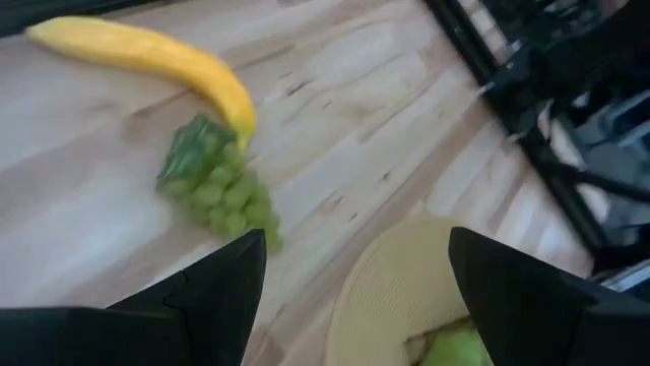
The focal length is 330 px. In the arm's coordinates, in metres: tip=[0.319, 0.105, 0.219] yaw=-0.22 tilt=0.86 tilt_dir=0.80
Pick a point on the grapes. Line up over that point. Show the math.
Grapes: pixel (217, 191)
Going straight down, the gripper lands at: (208, 283)
Gap right in the picture ~ -0.010 m, after correcting for the viewing angle (in raw pixels, the point is right of the landing spot)
Gap up in the picture ~ 0.072 m
Picture right, in the arm's axes = (cos(yaw), sin(yaw)) = (cos(-0.22), sin(-0.22)) = (0.976, -0.218)
Picture up, in the arm's axes = (-sin(yaw), cos(yaw)) = (0.218, 0.976)
Move = gap right * picture right + gap up * picture up = -0.010 * (0.976, -0.218) + 0.072 * (0.218, 0.976) = (0.006, 0.072) m
Goal = tip + move = (0.319, 0.105) + (0.006, 0.072) = (0.325, 0.177) m
Length of the move = sqrt(0.006**2 + 0.072**2) = 0.072 m
Lined up already (within 0.02 m)? 0.072 >= 0.02, so no
